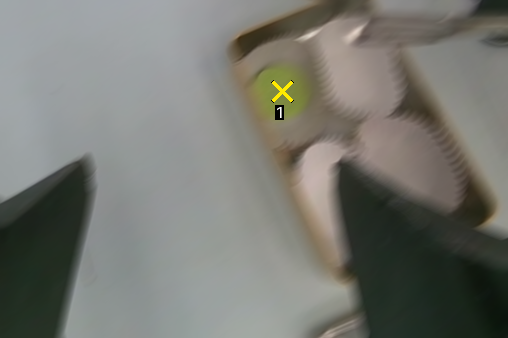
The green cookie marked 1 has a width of 4.2cm.
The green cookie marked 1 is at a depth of 36.9cm.
